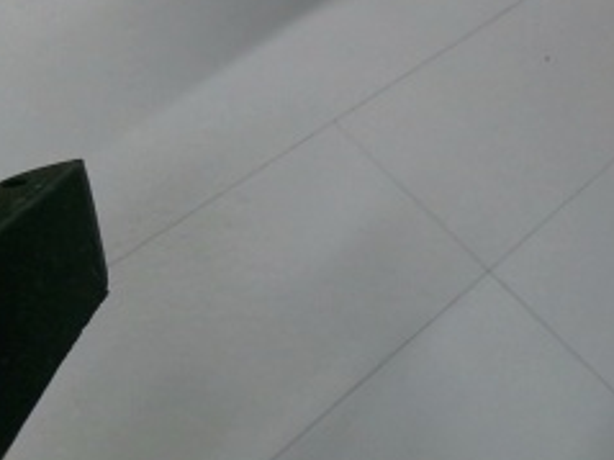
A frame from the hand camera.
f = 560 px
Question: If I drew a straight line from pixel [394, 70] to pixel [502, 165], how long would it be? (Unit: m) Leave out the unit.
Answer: 0.069

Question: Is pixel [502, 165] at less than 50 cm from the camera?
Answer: yes

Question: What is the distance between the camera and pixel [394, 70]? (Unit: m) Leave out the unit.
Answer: 0.259

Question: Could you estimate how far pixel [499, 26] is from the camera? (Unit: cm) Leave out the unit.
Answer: 27.2

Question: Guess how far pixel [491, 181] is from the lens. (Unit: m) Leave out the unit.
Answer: 0.229

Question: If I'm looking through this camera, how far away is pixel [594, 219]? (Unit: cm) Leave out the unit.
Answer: 21.9

